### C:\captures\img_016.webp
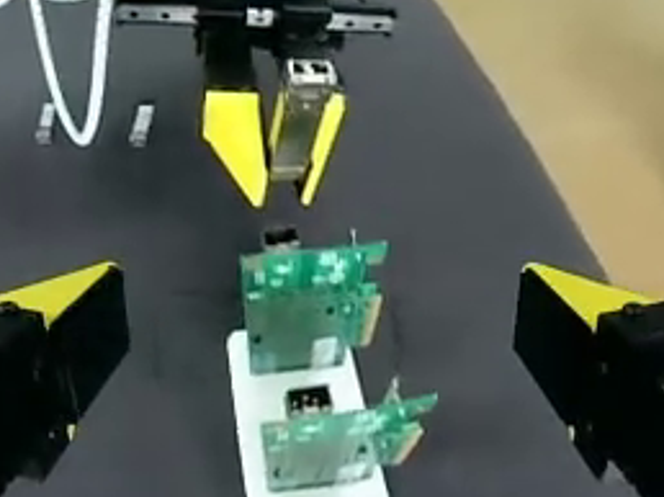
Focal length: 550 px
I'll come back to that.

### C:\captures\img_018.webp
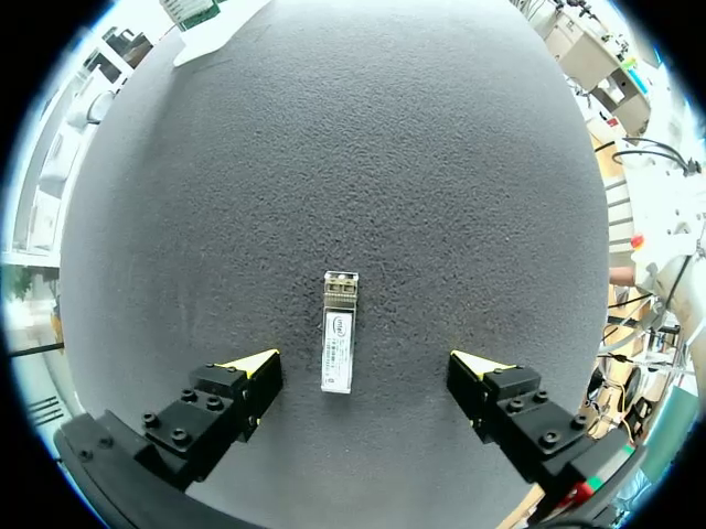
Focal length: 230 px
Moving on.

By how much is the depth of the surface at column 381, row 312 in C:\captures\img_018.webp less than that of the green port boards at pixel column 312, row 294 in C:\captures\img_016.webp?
15.7 centimetres
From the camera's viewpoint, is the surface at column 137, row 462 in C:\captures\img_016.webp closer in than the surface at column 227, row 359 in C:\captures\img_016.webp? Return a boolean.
true
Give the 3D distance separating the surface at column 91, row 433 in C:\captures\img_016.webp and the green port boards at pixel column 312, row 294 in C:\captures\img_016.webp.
approximately 18.2 centimetres
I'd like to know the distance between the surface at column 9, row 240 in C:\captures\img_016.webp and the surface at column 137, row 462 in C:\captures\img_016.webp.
approximately 21.4 centimetres
